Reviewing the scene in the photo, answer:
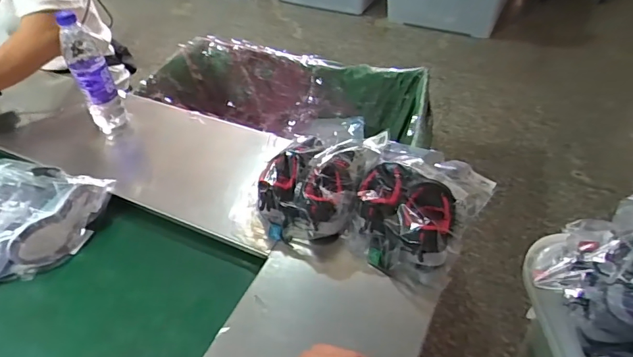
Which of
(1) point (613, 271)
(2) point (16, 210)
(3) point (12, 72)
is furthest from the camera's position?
(3) point (12, 72)

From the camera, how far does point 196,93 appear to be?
1349mm

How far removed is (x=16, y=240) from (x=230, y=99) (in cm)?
82.2

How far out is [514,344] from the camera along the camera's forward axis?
126.2cm

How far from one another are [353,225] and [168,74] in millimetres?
844

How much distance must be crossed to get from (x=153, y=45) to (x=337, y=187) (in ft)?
7.856

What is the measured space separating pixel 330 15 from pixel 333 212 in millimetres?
2389

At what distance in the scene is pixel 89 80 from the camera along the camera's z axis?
0.829 meters

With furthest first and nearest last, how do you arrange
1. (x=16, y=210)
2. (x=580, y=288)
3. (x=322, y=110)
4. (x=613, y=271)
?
1. (x=322, y=110)
2. (x=16, y=210)
3. (x=580, y=288)
4. (x=613, y=271)

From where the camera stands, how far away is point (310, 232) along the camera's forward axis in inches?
25.98

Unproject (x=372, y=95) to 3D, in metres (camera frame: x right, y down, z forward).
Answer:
(0.151, -0.221, 1.211)

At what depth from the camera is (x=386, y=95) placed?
3.899 feet

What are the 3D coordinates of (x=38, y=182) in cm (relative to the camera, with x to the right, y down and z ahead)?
(-44.7, 0.6, 72.6)

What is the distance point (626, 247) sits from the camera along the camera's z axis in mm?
548

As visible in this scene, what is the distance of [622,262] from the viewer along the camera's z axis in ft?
1.784

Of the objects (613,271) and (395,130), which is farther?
(395,130)

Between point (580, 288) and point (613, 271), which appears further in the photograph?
point (580, 288)

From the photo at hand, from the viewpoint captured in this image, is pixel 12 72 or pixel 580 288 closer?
pixel 580 288

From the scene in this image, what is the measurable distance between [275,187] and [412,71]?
60.9cm

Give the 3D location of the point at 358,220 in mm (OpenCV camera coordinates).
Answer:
(61, 60, 650)

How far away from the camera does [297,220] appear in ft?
2.167

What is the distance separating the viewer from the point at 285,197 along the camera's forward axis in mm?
696

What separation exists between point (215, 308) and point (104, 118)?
0.490 m
